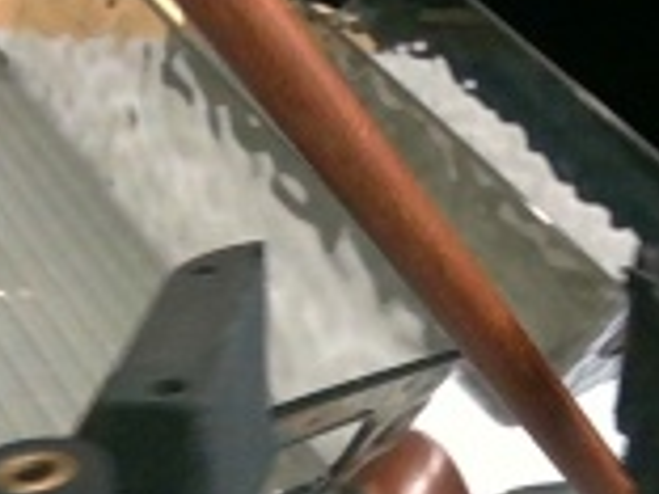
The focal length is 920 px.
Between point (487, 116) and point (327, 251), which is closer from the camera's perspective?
point (327, 251)

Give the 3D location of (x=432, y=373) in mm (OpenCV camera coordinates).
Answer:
(28, 34, 242)

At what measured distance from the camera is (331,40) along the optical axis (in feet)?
1.289

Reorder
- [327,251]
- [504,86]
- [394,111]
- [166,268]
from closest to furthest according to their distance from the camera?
[327,251] → [166,268] → [394,111] → [504,86]

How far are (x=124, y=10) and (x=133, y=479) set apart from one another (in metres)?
0.290

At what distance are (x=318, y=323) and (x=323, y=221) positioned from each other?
3.3cm

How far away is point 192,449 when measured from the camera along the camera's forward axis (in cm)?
7.7

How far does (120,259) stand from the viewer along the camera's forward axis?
334mm

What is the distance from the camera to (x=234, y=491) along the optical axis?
8.6cm

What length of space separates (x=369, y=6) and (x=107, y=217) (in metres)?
0.250

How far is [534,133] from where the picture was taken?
49.6cm

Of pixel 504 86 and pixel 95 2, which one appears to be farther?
pixel 504 86

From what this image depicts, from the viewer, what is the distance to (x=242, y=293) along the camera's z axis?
96 millimetres

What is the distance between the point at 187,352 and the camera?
0.085m

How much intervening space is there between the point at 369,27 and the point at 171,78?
0.241 meters

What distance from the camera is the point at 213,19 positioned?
78 millimetres

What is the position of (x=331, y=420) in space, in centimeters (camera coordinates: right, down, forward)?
(0.1, 4.1, 21.8)

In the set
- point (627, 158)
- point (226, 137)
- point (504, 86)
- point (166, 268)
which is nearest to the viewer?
point (226, 137)

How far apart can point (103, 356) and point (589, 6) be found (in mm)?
1098

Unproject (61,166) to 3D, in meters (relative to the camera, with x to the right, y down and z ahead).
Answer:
(-0.103, -0.031, 0.361)

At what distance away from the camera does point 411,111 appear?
37.0cm
